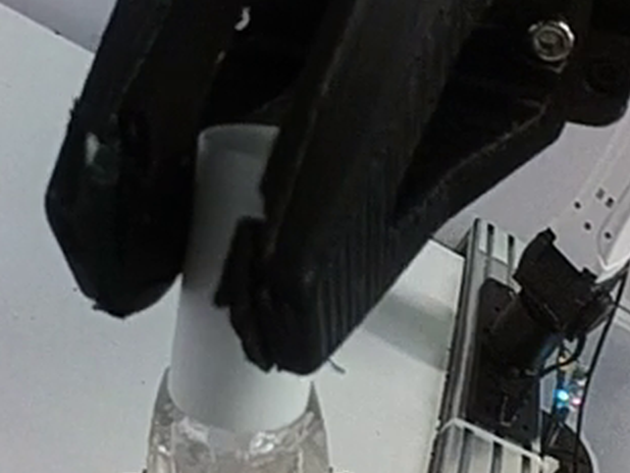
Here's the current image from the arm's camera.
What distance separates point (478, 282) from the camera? 724 mm.
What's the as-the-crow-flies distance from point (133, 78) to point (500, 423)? 564 mm.
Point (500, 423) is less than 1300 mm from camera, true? Yes.
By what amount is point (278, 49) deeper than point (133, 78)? 40 mm.
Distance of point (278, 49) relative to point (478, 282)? 652 mm.
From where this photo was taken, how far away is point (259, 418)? 74 mm.
